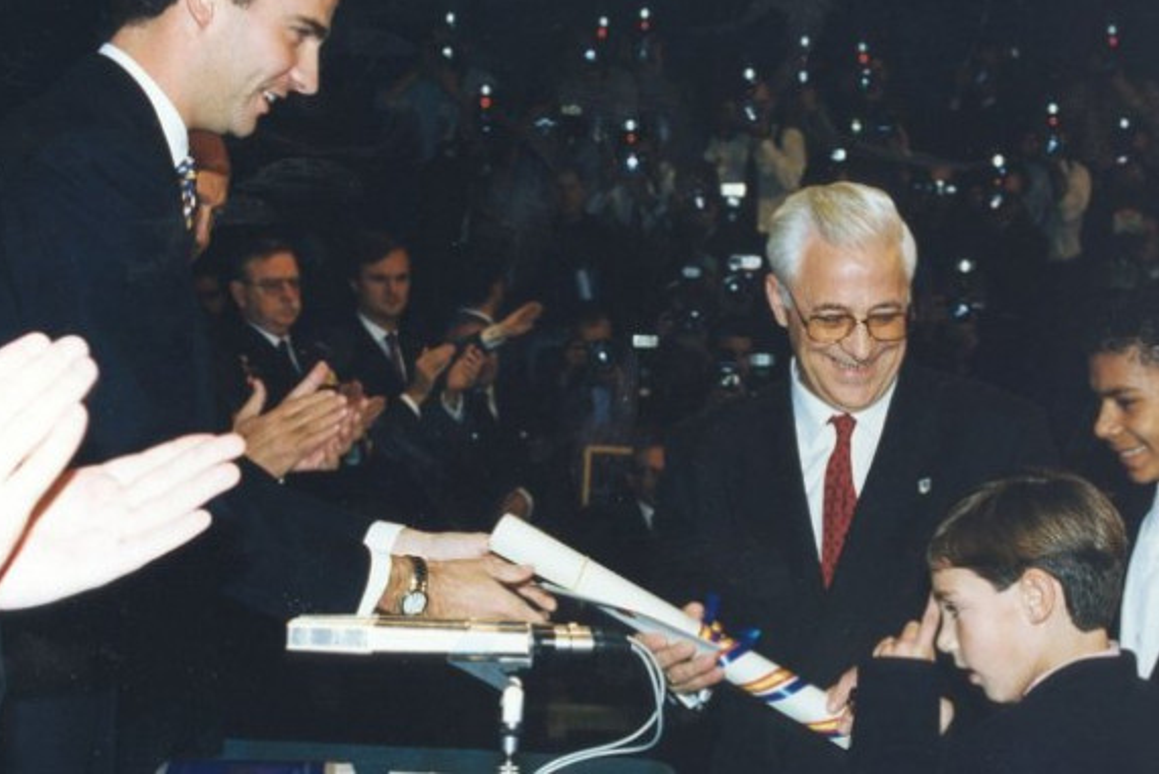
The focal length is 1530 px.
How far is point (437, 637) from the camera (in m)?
1.473
